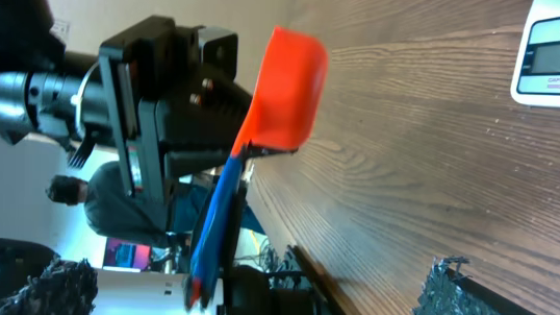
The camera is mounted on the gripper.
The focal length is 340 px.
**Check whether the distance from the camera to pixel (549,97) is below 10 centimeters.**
no

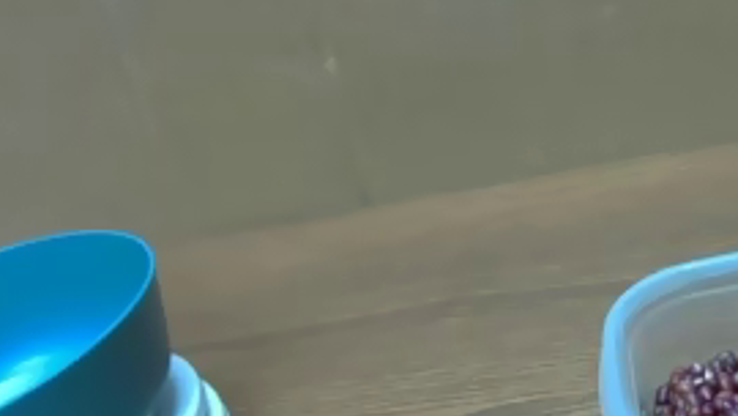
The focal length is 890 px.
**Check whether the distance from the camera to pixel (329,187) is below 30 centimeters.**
no

